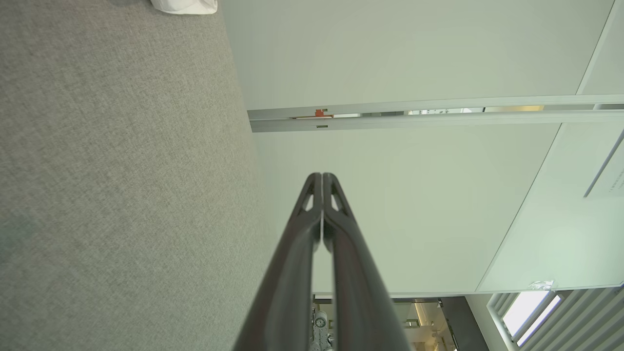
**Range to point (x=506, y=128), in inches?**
27.8 inches, roughly.

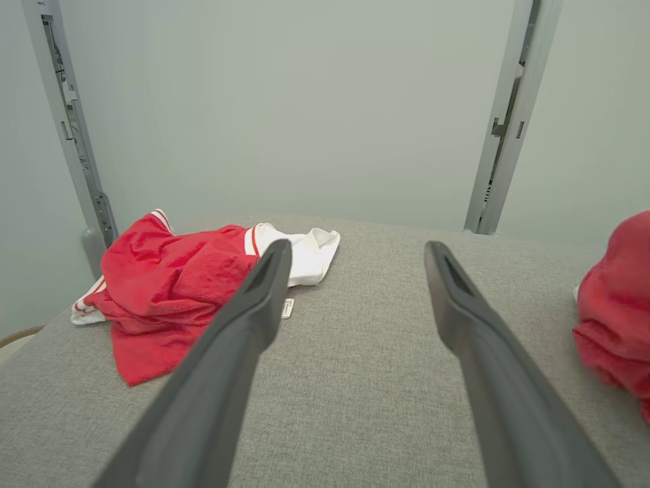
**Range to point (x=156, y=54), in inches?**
28.2 inches, roughly.

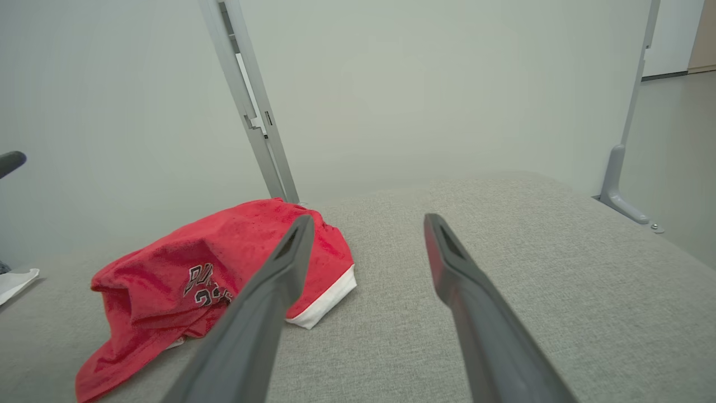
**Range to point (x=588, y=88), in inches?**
26.8 inches, roughly.

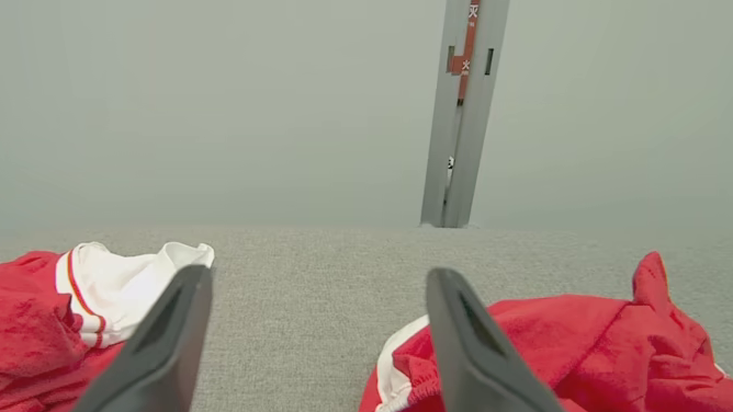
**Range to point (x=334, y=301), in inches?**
14.9 inches, roughly.

